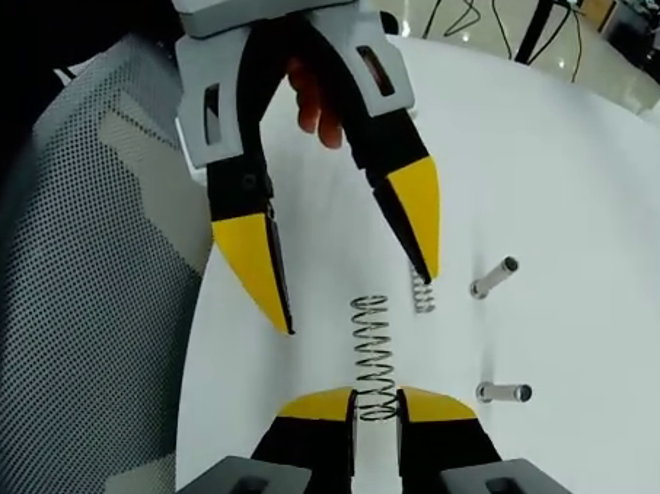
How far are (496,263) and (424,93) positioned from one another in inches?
8.81

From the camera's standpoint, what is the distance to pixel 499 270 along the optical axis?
182 millimetres

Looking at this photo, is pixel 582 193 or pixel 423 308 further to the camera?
pixel 582 193

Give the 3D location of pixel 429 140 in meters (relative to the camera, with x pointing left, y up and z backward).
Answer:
(-0.100, 0.112, -0.296)

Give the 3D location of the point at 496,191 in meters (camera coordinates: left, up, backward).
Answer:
(-0.160, 0.056, -0.267)

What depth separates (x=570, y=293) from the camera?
0.219 metres

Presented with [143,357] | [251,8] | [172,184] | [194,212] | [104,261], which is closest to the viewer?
[251,8]

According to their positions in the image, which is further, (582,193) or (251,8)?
(582,193)

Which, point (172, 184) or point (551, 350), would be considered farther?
point (172, 184)

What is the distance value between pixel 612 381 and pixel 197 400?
368 millimetres

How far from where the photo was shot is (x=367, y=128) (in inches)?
4.37

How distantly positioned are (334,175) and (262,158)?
0.169m

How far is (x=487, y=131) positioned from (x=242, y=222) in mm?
309

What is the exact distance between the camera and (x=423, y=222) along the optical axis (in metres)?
0.117

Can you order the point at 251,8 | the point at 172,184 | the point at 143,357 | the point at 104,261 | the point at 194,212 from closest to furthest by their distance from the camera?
1. the point at 251,8
2. the point at 104,261
3. the point at 143,357
4. the point at 172,184
5. the point at 194,212

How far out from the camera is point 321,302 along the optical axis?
0.230 m

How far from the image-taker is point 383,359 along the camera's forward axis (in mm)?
209

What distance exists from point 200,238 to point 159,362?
4.90 inches

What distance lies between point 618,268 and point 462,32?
6.018 feet

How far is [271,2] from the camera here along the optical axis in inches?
3.54

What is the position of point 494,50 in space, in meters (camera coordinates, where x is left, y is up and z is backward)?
(-0.945, 1.208, -1.391)

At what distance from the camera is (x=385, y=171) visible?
4.43 inches

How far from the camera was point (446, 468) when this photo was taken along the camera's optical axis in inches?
2.21
